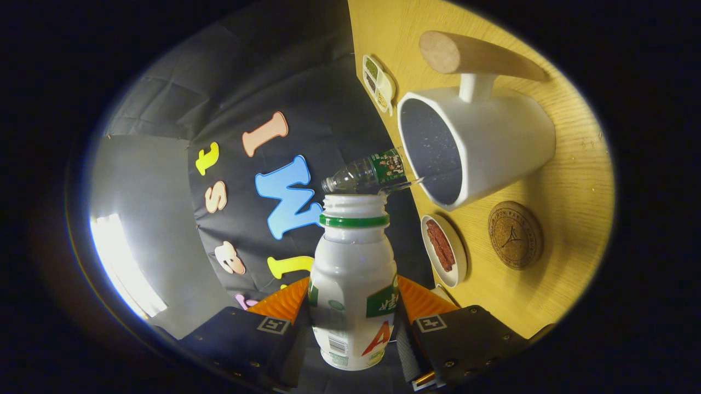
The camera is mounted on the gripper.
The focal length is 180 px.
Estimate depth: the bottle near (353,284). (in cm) ~8.6 centimetres
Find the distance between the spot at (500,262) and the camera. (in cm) ~14.7 centimetres
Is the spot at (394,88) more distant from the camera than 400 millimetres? No
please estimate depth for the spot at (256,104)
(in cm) ~77.7 centimetres
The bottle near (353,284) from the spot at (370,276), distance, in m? ~0.010 metres
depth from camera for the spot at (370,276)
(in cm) ~8.9 centimetres
